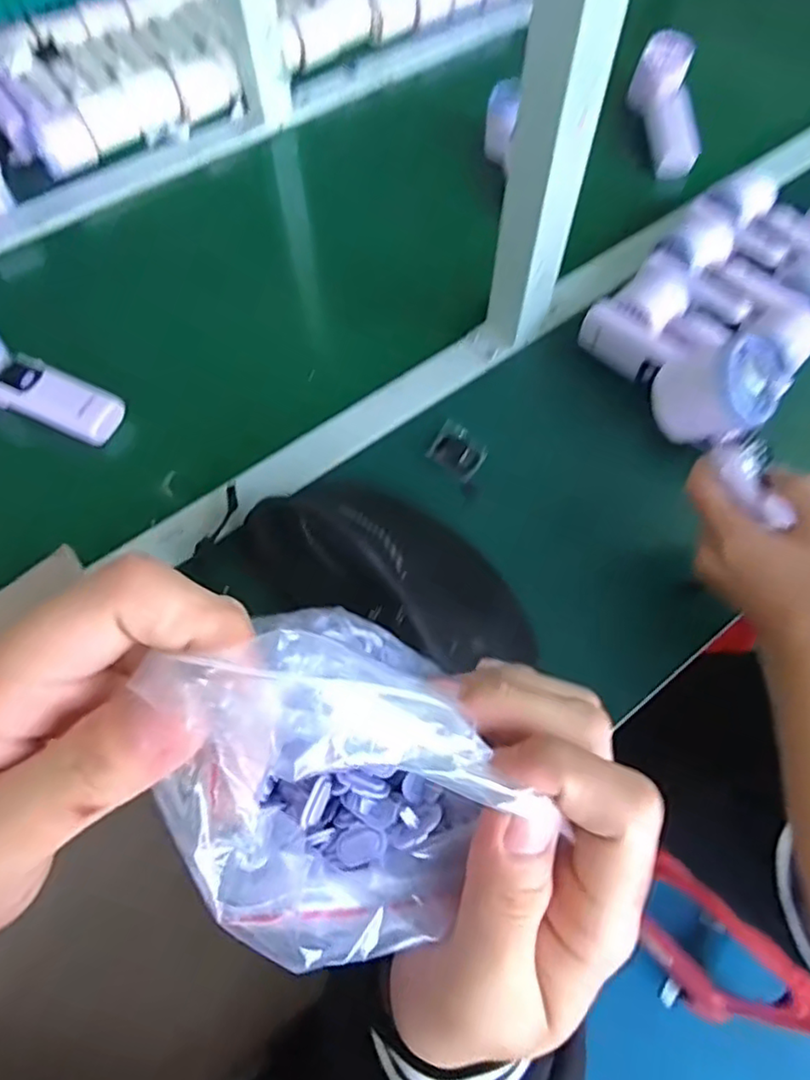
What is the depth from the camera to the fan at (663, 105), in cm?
70.6
